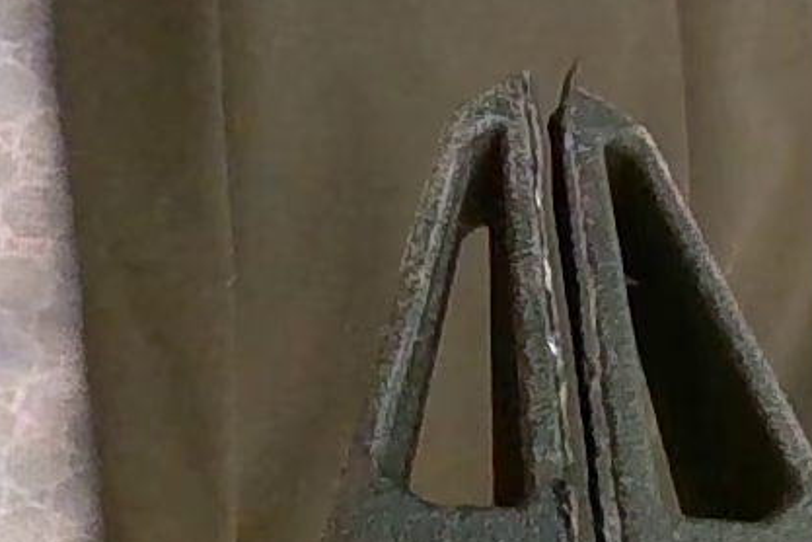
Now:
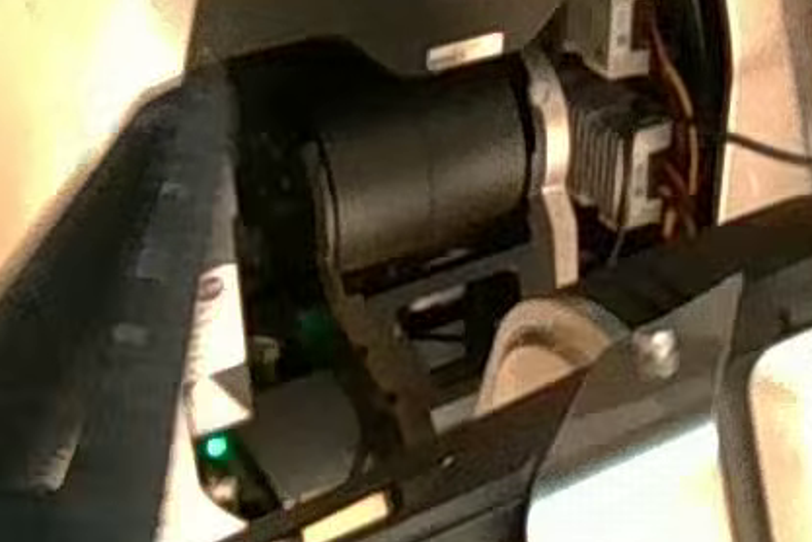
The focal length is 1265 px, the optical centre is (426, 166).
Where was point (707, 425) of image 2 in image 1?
out of view
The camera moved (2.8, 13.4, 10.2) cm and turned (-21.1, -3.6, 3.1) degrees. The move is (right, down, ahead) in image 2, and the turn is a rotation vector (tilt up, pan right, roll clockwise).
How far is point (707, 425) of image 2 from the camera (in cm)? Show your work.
In image 1: out of view, so can't triangulate
Estimated depth ≈ 29.5 cm
